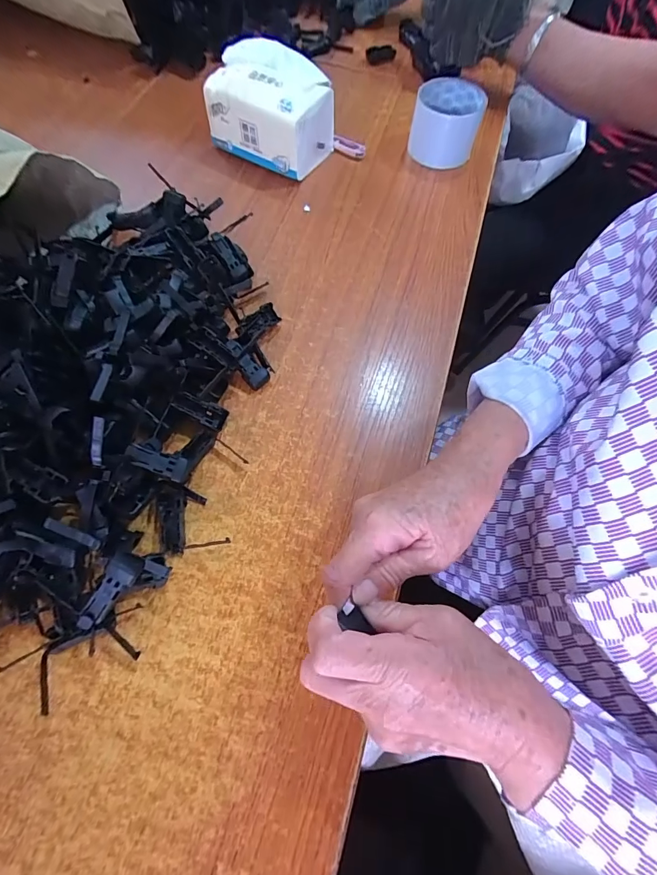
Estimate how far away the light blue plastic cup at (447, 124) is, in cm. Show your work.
Edges: (447, 77), (447, 169)
Real span: about 11.9 cm
Span in pixels = 169 - 77 = 92 px
Focal length: about 390 px
Depth = focal length * real span / span in pixels = 390 * 11.9 / 92 = 50.4 cm
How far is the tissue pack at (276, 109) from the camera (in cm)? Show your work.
Edges: (268, 38), (268, 169)
Real span: about 16.2 cm
Span in pixels = 169 - 38 = 131 px
Depth = focal length * real span / span in pixels = 390 * 16.2 / 131 = 48.2 cm
